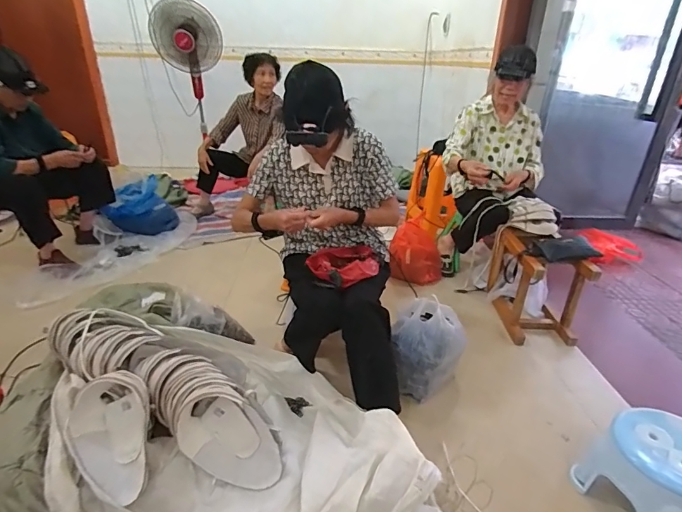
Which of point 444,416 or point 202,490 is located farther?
point 444,416

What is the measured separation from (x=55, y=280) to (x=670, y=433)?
7.276 ft

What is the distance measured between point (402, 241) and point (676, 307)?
53.11 inches

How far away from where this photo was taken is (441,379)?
1249 mm

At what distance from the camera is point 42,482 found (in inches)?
33.66

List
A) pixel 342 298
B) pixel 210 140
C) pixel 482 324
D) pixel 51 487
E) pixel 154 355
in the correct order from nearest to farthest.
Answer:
pixel 51 487
pixel 154 355
pixel 342 298
pixel 482 324
pixel 210 140

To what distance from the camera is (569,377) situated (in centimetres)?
137.6

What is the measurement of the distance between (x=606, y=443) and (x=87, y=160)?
231.7 centimetres

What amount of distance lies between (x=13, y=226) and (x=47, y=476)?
2.057 m

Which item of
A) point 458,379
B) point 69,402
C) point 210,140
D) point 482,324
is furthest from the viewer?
point 210,140

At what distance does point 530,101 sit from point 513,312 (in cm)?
165.0

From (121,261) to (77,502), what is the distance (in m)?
1.395

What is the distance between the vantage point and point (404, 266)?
6.312 ft

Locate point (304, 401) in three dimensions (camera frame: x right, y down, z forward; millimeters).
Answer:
(-104, 424, 1186)

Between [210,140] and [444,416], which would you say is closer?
[444,416]

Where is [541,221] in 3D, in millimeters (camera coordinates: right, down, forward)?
(787, -133, 1621)

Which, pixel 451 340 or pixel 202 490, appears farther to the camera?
pixel 451 340

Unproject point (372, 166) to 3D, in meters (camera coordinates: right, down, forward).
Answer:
(0.101, -0.281, 1.309)

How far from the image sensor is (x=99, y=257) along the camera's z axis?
2.006 meters

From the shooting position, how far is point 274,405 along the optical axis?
3.424 feet

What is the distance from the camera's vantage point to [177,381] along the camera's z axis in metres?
0.927

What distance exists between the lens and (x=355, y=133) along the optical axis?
1.290 m

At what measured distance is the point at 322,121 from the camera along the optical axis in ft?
3.497
